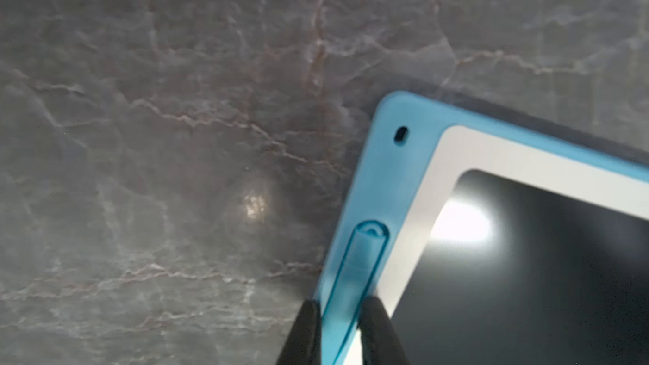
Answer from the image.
In the left-right direction, the blue-framed tablet is displaced from the claw by 6.7 cm to the right.
The tool-frame vertical offset from the gripper line to the blue-framed tablet comes out to 1.6 cm up.
